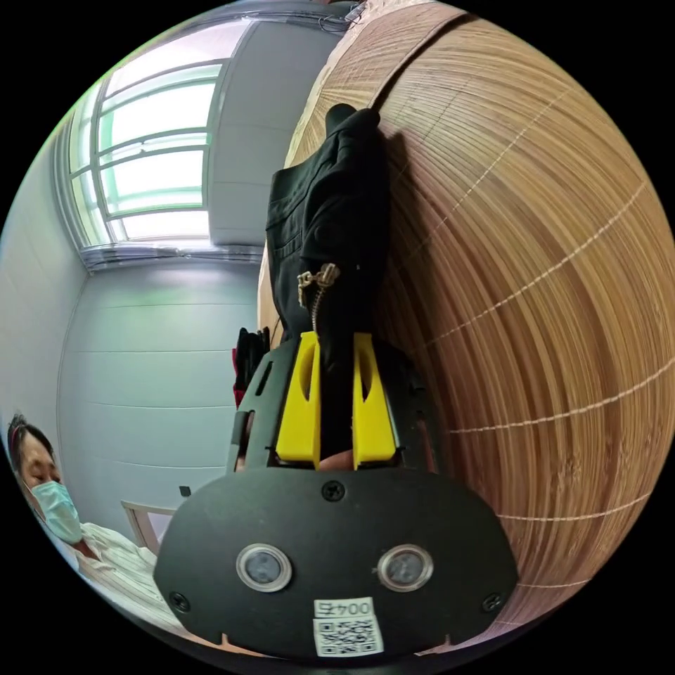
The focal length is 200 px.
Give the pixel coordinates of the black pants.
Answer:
(331, 211)

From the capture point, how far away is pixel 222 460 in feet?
4.781

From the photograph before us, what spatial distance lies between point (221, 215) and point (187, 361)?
1.556m

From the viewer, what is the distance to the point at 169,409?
139.9 centimetres

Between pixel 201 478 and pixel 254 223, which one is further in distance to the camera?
pixel 254 223

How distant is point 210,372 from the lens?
67.27 inches

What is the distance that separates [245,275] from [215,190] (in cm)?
108.5

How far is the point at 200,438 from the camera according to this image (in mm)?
1446

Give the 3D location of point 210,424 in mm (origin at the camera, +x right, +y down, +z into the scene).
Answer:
(-1214, 748, 1536)

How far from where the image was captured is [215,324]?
1.891 meters

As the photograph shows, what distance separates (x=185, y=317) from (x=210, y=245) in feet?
3.003

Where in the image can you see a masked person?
(42, 485)

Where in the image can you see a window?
[155,162]

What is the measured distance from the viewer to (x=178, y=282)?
1.822m

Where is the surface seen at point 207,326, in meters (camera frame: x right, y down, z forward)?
(-1.419, -0.195, 1.845)

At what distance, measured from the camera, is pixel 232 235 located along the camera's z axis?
1.883 meters

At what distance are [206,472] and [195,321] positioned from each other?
153.2cm

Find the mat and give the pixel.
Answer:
(526, 280)

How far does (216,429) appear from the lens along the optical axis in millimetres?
1544
